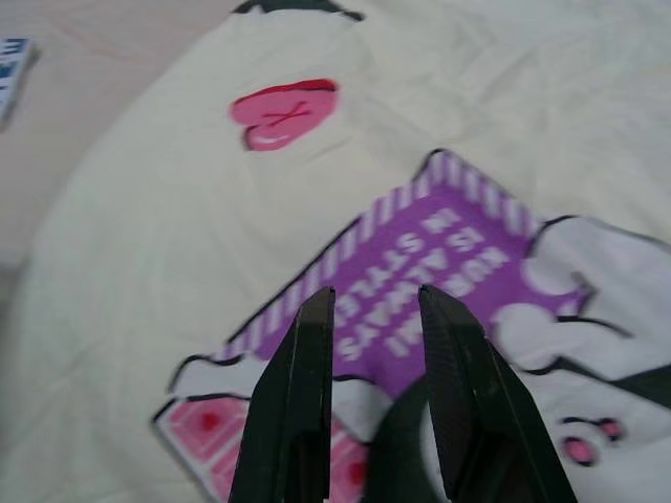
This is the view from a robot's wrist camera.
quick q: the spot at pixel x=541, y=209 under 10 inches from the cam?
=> Yes.
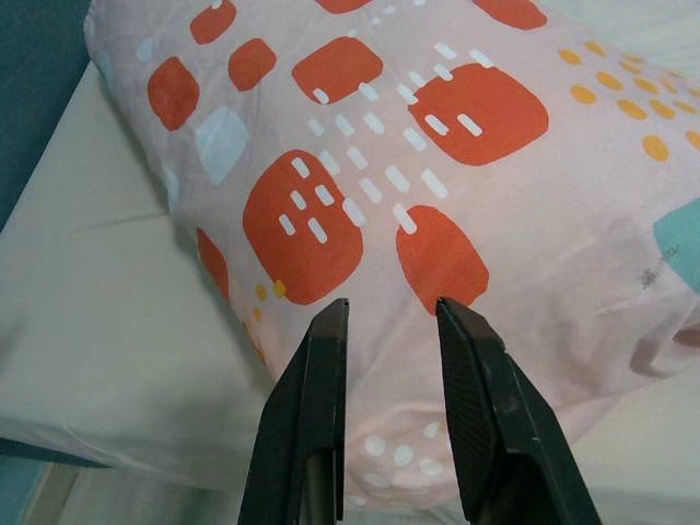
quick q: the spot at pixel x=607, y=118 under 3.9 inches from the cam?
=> No.
